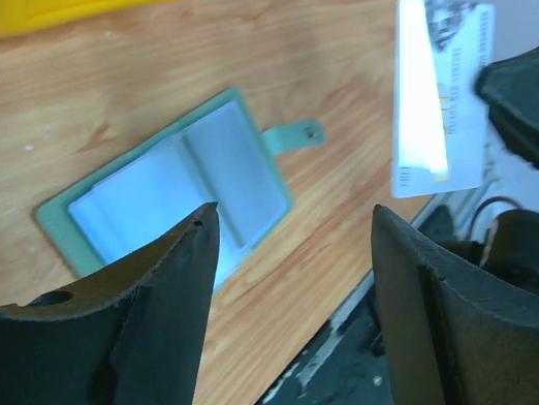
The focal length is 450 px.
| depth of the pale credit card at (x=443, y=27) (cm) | 18.9 |
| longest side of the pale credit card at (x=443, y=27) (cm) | 8.3 |
